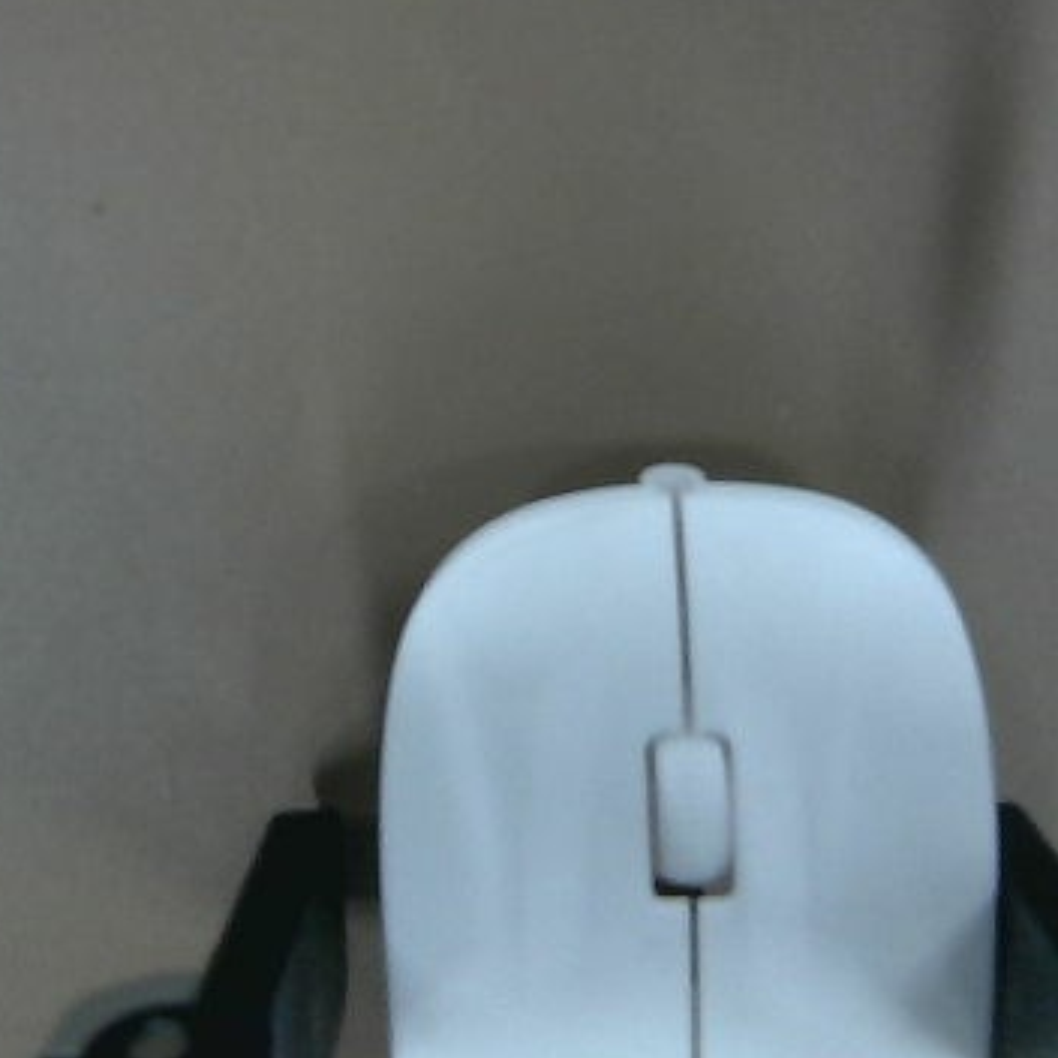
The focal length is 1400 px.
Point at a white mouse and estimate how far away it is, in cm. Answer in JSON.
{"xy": [689, 855], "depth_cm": 12.8}
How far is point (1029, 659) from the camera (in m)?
0.146
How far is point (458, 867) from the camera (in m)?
0.129
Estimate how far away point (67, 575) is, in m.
0.143
